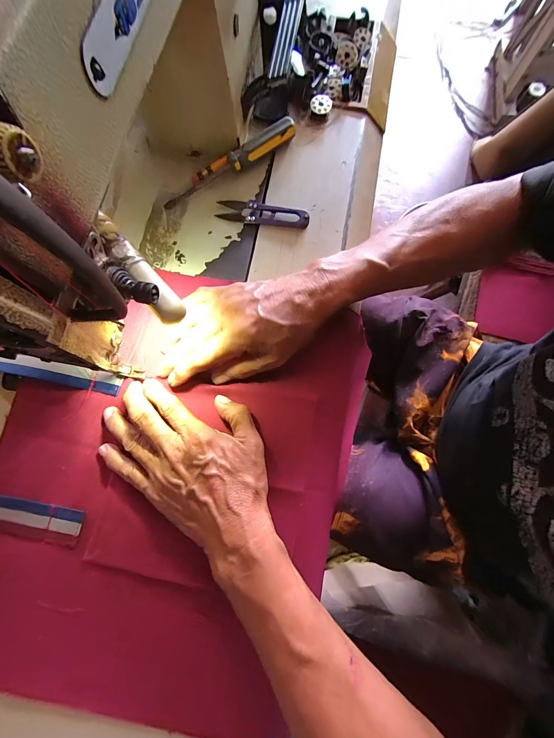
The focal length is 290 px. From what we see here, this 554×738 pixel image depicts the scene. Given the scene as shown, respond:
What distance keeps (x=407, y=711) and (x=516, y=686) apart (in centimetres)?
59.1

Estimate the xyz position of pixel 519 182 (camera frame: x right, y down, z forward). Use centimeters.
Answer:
(21.1, -16.2, 25.3)

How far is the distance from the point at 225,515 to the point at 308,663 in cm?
9.9

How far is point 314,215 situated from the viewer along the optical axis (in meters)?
0.322

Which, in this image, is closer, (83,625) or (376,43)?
(83,625)

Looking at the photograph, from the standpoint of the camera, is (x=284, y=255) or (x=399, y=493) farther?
(x=399, y=493)

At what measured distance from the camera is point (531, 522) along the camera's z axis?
9.18 inches

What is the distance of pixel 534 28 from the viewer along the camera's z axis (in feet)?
3.866

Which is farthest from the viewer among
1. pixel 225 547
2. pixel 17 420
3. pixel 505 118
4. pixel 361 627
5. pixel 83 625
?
pixel 505 118

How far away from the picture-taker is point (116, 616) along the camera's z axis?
0.775 ft

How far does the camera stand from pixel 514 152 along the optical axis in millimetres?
1184

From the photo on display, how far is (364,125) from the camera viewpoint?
1.153 feet

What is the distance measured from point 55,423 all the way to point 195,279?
0.628 ft

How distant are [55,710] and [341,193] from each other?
53.6 cm

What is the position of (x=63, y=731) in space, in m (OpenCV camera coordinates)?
(-0.164, 0.279, 0.223)

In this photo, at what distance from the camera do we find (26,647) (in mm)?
232

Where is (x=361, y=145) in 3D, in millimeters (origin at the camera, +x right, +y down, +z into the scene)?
(101, -267, 347)

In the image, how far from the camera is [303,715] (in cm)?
17.1

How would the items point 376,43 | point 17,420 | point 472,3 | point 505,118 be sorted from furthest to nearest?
point 472,3, point 505,118, point 376,43, point 17,420

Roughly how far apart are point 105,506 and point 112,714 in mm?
153

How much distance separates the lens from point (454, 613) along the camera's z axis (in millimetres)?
607

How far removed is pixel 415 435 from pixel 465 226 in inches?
10.66

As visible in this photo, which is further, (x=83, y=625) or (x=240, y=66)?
(x=240, y=66)
